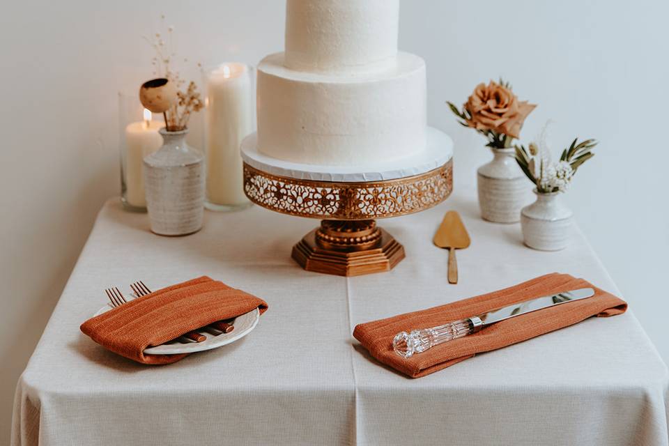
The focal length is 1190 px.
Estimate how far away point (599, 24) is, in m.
2.26
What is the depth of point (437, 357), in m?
1.63
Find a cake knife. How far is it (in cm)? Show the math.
Location: (477, 323)
Endpoints: (392, 348), (593, 289)
Size in the image = sqrt((593 - 392)^2 + (348 - 289)^2) = 209 px
Physical size ≈ 30.1 cm
Distance = focal length * physical size / size in the image = 1190 * 30.1 / 209 = 171.4 cm
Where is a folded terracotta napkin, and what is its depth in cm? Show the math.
Location: (489, 334)
Endpoints: (368, 348), (623, 300)
Size in the image = sqrt((623 - 368)^2 + (348 - 300)^2) = 259 px
Physical size ≈ 37.7 cm
Distance = focal length * physical size / size in the image = 1190 * 37.7 / 259 = 173.2 cm
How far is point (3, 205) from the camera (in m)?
2.32
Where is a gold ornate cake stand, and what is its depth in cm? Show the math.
Location: (348, 215)
Endpoints: (252, 201), (449, 194)
Size in the image = sqrt((449 - 252)^2 + (201 - 194)^2) = 197 px
Physical size ≈ 31.0 cm
Distance = focal length * physical size / size in the image = 1190 * 31.0 / 197 = 187.3 cm
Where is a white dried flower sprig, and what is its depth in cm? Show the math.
Location: (173, 75)
Endpoints: (160, 17), (187, 125)
Size in the image = sqrt((187 - 160)^2 + (125 - 17)^2) = 111 px
Physical size ≈ 21.0 cm
Distance = focal length * physical size / size in the image = 1190 * 21.0 / 111 = 225.1 cm
